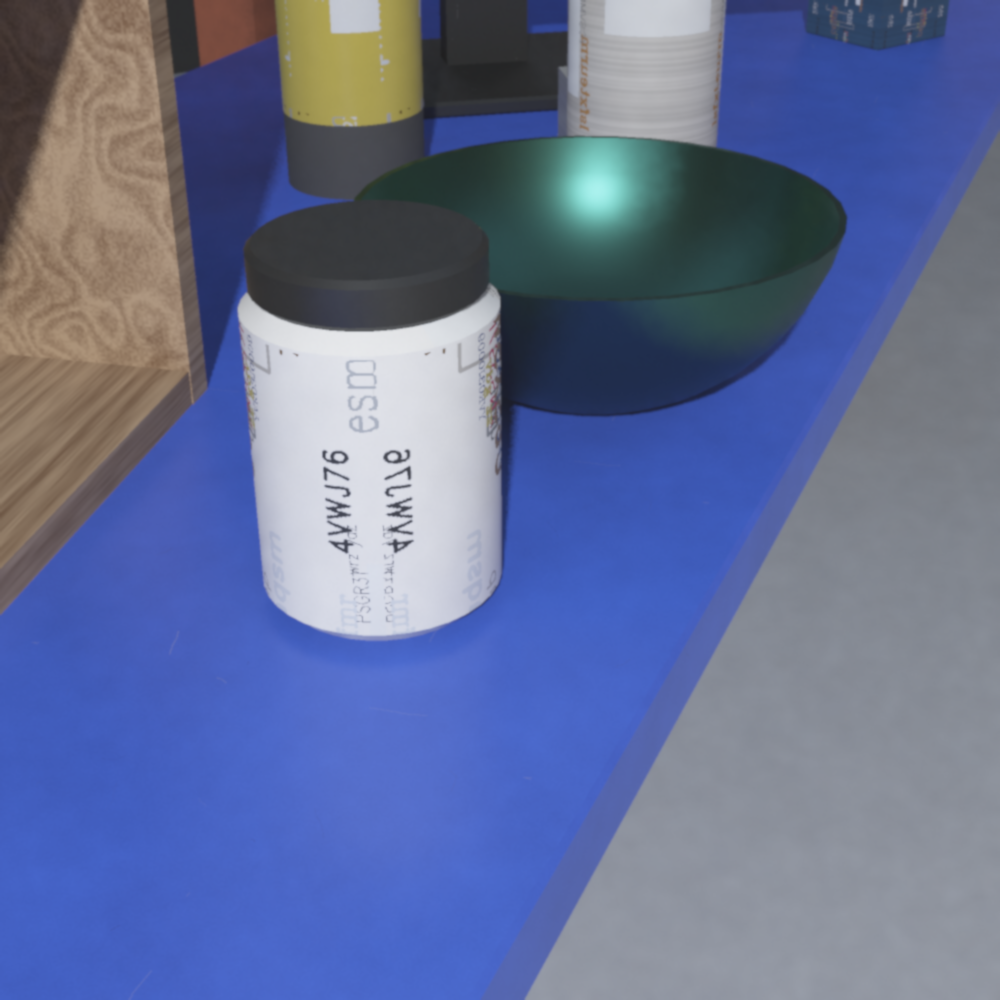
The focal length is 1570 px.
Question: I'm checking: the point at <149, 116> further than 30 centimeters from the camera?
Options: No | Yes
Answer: Yes

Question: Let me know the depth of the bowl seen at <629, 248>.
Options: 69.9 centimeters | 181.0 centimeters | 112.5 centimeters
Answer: 69.9 centimeters

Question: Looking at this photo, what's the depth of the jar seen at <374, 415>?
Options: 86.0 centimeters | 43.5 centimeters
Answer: 43.5 centimeters

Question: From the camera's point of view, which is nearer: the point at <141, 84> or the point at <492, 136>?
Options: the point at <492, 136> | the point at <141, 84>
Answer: the point at <141, 84>

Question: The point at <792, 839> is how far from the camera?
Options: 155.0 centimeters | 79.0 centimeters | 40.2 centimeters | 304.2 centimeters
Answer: 155.0 centimeters

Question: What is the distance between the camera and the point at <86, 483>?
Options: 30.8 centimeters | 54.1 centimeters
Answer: 54.1 centimeters

